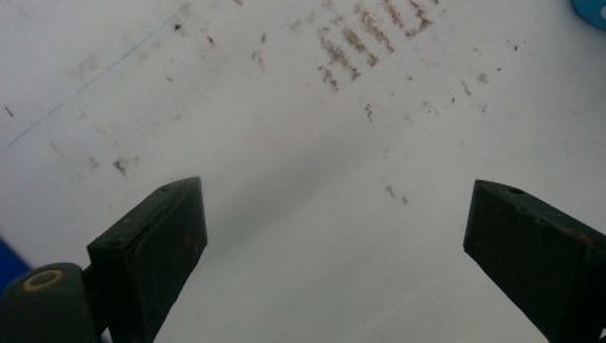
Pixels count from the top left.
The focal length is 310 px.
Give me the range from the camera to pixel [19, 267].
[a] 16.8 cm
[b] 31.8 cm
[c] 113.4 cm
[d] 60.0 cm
a
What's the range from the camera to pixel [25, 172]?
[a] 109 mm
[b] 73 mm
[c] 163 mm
c
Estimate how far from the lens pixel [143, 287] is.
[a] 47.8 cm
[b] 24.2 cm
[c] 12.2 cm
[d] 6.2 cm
d
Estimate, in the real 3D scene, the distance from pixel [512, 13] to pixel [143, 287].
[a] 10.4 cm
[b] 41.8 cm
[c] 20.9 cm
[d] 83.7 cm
c
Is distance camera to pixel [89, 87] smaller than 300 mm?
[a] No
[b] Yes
b
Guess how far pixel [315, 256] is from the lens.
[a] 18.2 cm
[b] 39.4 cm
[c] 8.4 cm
a
